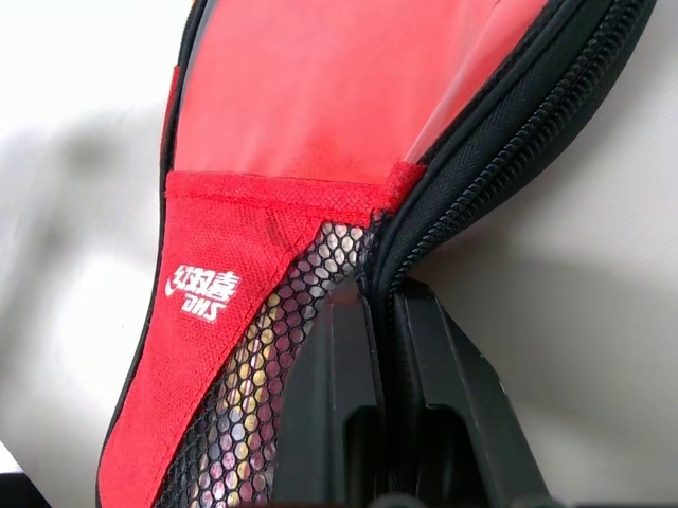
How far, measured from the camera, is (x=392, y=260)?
0.082 metres

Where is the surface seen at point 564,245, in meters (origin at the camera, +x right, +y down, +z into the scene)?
(0.050, -0.002, 0.090)

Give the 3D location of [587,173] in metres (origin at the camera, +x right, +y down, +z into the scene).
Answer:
(0.055, -0.018, 0.090)

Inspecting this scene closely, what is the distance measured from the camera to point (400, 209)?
82 mm

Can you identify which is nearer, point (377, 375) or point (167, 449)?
point (377, 375)

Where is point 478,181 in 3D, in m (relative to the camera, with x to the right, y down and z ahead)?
(0.027, -0.013, 0.076)

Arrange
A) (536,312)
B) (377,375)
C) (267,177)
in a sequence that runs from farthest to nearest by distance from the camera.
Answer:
(267,177) > (536,312) > (377,375)

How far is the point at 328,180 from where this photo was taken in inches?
4.45

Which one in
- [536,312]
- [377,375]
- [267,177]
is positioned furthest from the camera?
[267,177]

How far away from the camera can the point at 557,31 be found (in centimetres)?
7.3

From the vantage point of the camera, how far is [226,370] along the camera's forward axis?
10.5cm

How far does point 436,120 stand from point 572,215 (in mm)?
36

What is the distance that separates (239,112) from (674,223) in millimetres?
126

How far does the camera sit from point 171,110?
16.9 centimetres

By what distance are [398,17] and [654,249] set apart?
8.2 cm

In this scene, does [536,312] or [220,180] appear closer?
[536,312]

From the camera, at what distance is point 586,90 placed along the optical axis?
0.074 m

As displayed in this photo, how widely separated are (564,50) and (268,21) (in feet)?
0.336

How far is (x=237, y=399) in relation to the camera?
0.100m

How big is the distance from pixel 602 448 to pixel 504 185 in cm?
5.4

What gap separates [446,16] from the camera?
0.099m

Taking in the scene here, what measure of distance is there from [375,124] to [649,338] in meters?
0.077

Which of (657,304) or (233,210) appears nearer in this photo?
(657,304)
